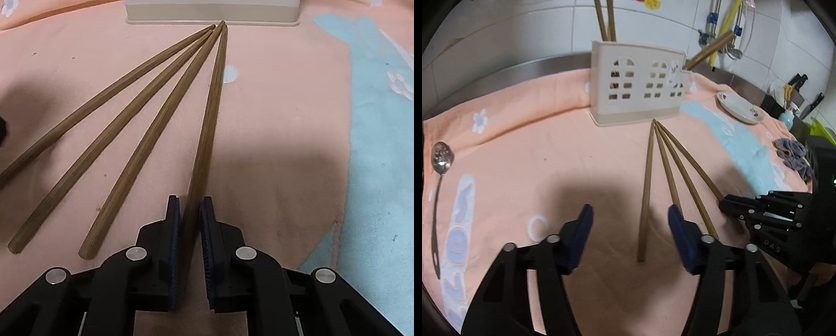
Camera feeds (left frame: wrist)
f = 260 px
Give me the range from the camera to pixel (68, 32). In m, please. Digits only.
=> 0.242
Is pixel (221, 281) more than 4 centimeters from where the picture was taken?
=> Yes
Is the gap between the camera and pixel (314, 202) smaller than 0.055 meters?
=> No
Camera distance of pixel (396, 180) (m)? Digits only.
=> 0.136
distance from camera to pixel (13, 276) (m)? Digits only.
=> 0.105
